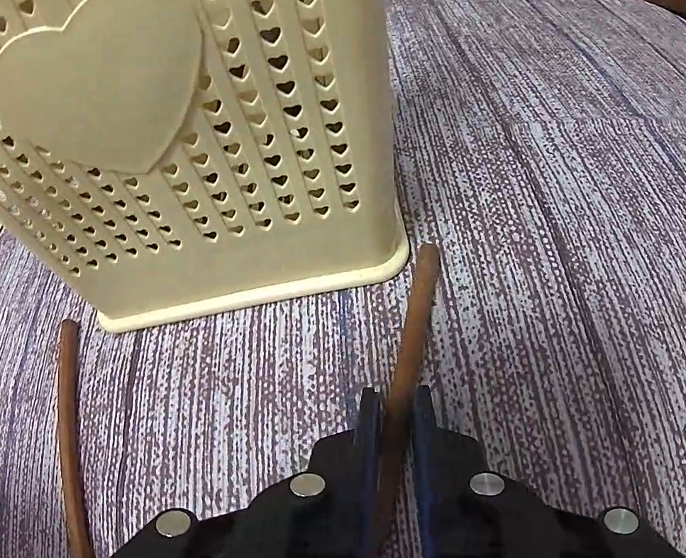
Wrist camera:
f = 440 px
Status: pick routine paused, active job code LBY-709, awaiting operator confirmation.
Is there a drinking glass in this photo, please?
No, there isn't.
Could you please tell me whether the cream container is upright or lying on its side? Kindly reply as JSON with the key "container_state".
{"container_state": "upright"}
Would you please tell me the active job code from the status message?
The active job code is LBY-709.
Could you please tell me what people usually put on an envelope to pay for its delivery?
A postage stamp.
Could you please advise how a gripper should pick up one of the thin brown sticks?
Please close the fingers gently across the stick's narrow width, near its middle, so that it stays balanced.
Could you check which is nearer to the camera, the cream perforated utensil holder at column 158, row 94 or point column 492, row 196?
Comparing the cream perforated utensil holder at column 158, row 94 with point column 492, row 196, the nearer to the camera is the cream perforated utensil holder at column 158, row 94.
